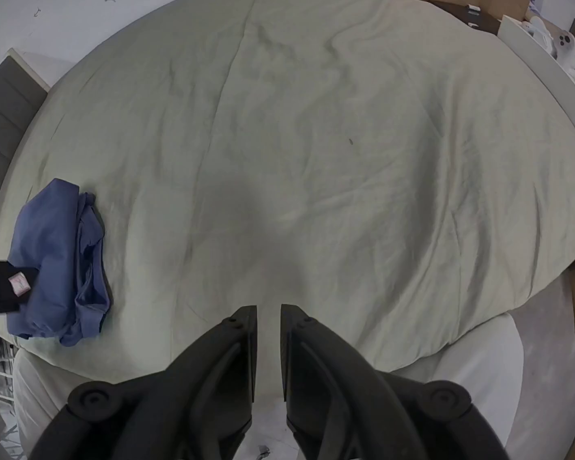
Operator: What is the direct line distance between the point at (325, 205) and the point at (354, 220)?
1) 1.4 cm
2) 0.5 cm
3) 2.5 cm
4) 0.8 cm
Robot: 3
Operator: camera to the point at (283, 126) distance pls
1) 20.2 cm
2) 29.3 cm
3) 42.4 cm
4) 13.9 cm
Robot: 1
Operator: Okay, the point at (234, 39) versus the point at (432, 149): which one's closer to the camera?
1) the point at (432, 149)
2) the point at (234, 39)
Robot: 1
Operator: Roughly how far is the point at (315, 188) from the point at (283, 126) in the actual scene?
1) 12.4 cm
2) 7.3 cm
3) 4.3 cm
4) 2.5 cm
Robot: 2
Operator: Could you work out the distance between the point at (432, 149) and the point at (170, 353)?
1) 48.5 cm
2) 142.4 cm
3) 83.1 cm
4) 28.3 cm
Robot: 4
